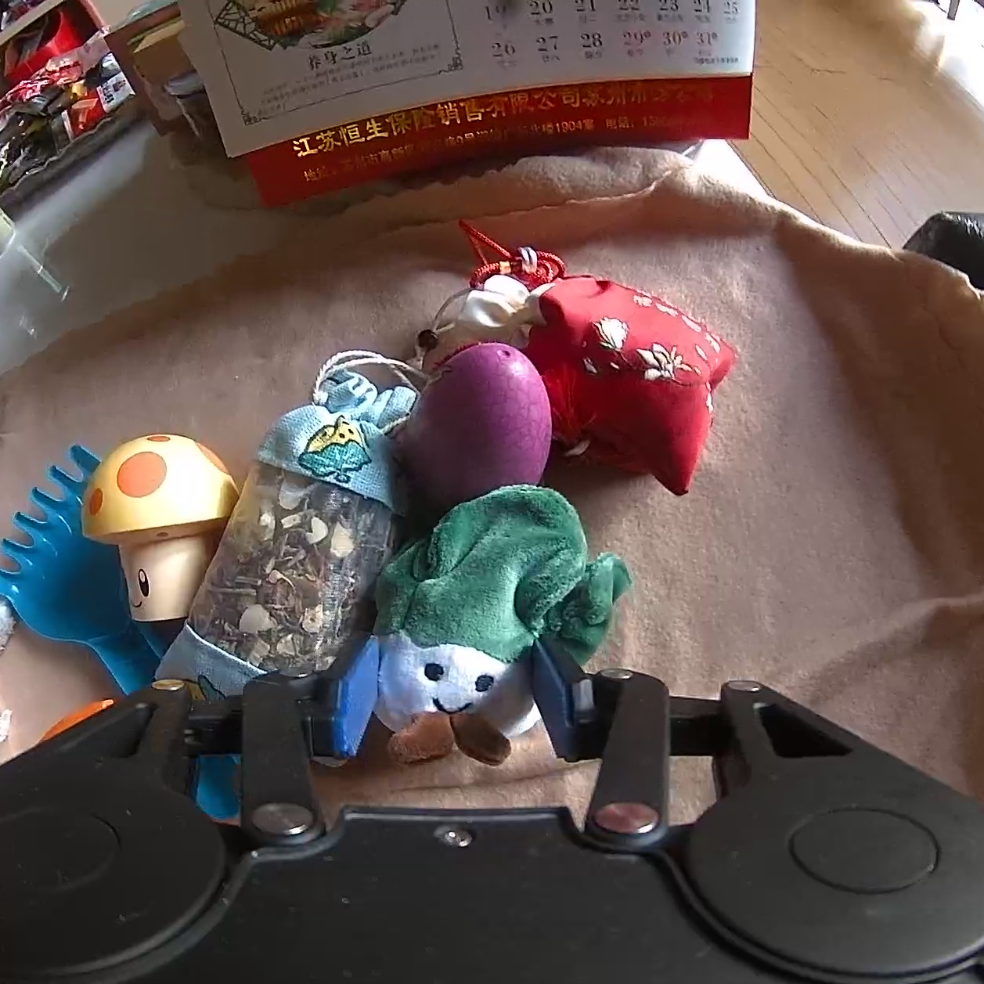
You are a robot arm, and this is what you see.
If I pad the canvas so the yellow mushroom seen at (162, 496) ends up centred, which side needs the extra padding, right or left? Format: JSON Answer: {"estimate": "left"}
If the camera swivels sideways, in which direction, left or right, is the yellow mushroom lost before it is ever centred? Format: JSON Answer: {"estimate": "right"}
